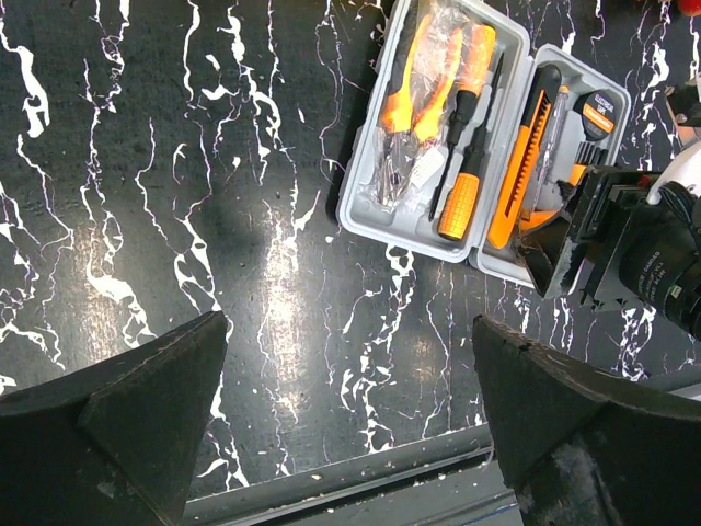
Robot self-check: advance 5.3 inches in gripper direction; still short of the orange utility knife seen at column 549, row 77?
yes
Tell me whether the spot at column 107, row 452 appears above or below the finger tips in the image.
below
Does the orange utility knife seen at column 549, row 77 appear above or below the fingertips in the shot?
above
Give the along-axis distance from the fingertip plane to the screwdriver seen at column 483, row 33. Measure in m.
0.273
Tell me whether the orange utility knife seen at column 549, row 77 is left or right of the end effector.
right
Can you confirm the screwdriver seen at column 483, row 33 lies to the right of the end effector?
yes
